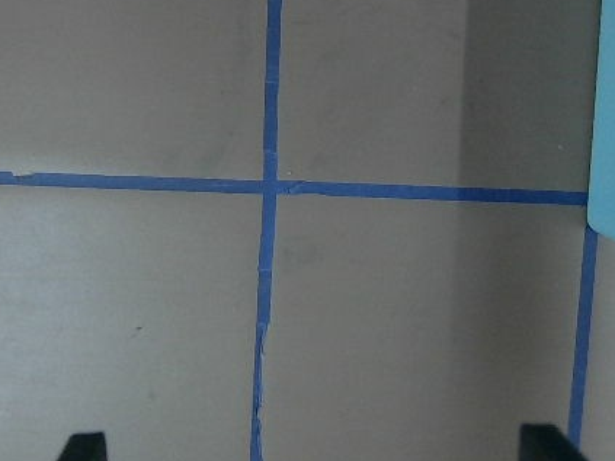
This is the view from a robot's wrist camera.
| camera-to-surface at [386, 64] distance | 0.490 m |
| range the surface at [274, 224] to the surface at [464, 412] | 0.205 m |
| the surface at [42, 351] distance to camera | 0.509 m |
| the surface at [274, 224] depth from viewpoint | 0.503 m |
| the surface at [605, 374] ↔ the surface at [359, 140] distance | 0.259 m |
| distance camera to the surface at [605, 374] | 0.531 m |
